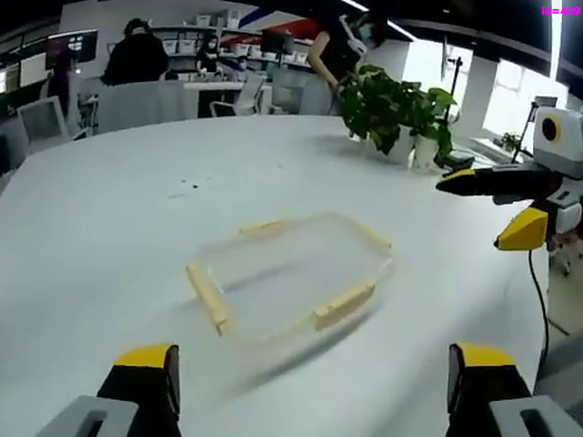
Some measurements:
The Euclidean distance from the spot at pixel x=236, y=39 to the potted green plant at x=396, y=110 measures 5.77 m.
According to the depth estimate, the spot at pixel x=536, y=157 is 0.19 m from the camera.
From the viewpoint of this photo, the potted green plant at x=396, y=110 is 0.63 m away.
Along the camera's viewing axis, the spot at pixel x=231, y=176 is 0.52 m out.
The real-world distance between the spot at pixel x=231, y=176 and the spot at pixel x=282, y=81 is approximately 2.18 m.
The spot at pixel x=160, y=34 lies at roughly 3.90 m from the camera.
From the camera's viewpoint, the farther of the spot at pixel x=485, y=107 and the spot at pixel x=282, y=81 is the spot at pixel x=485, y=107.
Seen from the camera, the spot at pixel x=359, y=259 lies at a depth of 0.34 m.
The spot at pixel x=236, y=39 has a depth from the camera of 4.79 m.
